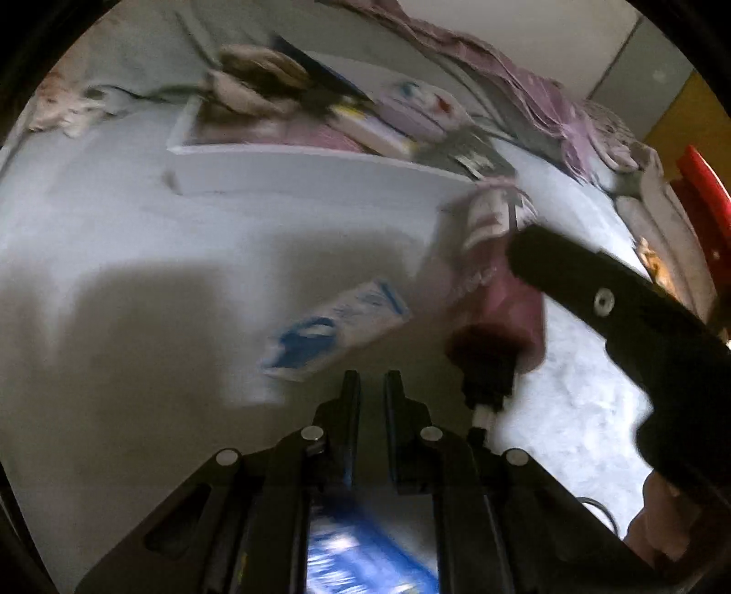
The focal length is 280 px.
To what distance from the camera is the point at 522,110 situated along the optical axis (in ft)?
0.988

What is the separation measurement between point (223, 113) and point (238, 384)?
0.164m

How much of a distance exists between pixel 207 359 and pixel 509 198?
8.06 inches

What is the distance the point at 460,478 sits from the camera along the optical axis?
0.059 metres

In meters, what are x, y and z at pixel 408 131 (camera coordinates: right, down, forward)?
(0.028, -0.134, 0.184)

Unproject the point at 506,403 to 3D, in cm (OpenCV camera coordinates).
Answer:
(8.0, 5.8, 14.5)

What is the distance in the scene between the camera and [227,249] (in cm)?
13.7

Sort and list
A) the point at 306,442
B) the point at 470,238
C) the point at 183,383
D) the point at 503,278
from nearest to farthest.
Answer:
the point at 306,442 < the point at 183,383 < the point at 503,278 < the point at 470,238

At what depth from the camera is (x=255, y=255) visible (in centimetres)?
14.0

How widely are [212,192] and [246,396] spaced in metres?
0.128

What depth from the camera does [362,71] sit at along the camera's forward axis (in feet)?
0.764

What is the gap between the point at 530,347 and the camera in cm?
11.6

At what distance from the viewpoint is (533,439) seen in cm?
13.9

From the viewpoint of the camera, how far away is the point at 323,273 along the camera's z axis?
0.148 meters

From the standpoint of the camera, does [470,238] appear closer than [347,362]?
No

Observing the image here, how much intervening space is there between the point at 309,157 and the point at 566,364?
0.753 ft

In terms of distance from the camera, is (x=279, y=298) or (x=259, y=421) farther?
(x=279, y=298)
